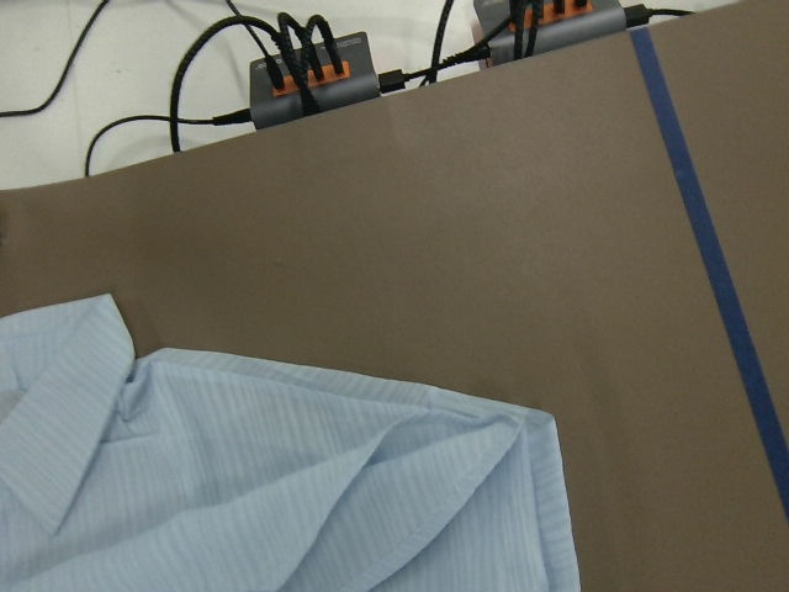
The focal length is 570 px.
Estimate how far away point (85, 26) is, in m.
0.488
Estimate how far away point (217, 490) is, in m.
0.286
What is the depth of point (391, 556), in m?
0.267
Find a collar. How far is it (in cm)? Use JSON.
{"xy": [75, 348], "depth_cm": 30.6}
